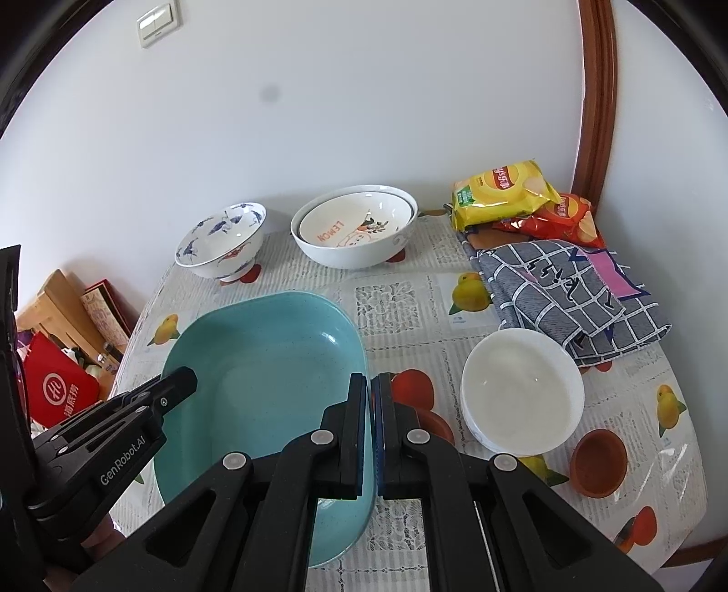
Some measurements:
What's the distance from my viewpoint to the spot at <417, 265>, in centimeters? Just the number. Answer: 41.1
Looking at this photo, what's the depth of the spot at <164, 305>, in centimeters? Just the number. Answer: 43.4
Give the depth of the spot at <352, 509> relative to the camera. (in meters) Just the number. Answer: 0.107
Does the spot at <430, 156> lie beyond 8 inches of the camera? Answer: Yes.
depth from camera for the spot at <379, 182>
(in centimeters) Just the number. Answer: 49.1
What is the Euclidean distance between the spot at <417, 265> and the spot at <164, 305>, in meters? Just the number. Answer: 0.470
